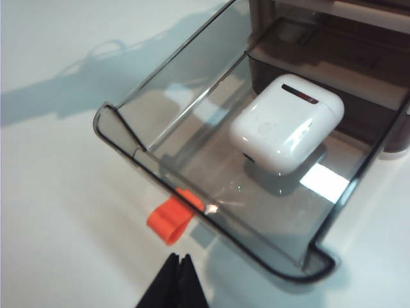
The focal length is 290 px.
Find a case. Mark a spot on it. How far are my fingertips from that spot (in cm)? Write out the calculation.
Where the fingertips would meet: at (181, 266), depth ~ 9.6 cm
Case: at (286, 122), depth ~ 14.4 cm
Forward = object depth - fingertip depth = 14.4 - 9.6 = 4.8 cm
Right of the fingertips ~ 4.8 cm
Down from the fingertips ~ -5.2 cm
Straight-line distance = sqrt(forward**2 + right**2 + down**2) = sqrt(4.8**2 + 4.8**2 + (-5.2)**2) = 8.6 cm
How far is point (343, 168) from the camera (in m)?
0.21
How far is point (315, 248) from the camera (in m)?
0.10
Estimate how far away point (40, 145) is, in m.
0.29
